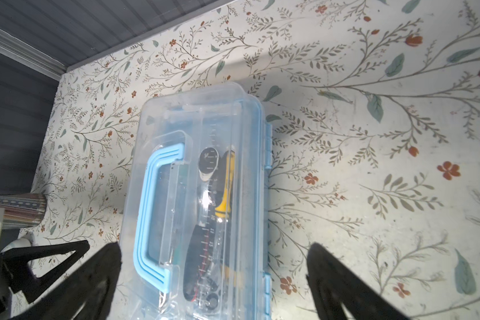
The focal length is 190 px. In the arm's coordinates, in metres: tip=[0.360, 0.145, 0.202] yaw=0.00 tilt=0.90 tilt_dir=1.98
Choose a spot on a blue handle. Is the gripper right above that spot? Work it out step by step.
Blue handle: pixel (165, 155)
Going straight down, the gripper lands at: (275, 229)
Gap right in the picture ≈ -0.090 m
Gap up in the picture ≈ 0.077 m
Picture right, in the arm's axes = (cos(yaw), sin(yaw)) = (cos(0.00), sin(0.00)) = (1.000, 0.000)
Picture up, in the arm's axes = (-sin(yaw), cos(yaw)) = (0.000, 1.000)
Move = gap right · picture right + gap up · picture up = -0.090 · (1.000, 0.000) + 0.077 · (0.000, 1.000) = (-0.090, 0.077) m
New position = tip + move = (0.360, 0.145) + (-0.090, 0.077) = (0.270, 0.222) m
Length of the move = √((-0.090)² + 0.077²) = 0.118 m
Lined up (within 0.02 m)? 0.118 ≥ 0.02, so no
